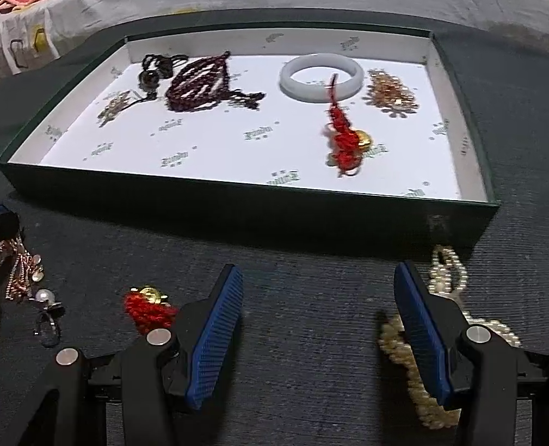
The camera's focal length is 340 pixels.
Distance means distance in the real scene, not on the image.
Prompt: Distance of the spot at pixel (357, 229) relative to the spot at pixel (56, 142)?
Response: 10.4 in.

Prompt: Depth reading at the spot at pixel (357, 229)?
Response: 5.8 in.

Prompt: Work out how far the spot at pixel (120, 311) is from the spot at pixel (71, 66).
Response: 16.1 in.

Prompt: Please give distance of the spot at pixel (217, 141) from the spot at pixel (59, 327).
Response: 6.0 in.

Prompt: Please verify whether the lens is less than 6.1 in from the spot at pixel (56, 142).
Response: Nope.

Prompt: Please report the distance between the lens and the spot at pixel (48, 279).
Response: 6.4 in.

Prompt: what is distance of the spot at pixel (59, 327) to the camera
Response: 5.7 in.

Prompt: Please tell me the depth of the spot at pixel (120, 311) as seen from the camera.
Response: 5.8 in.

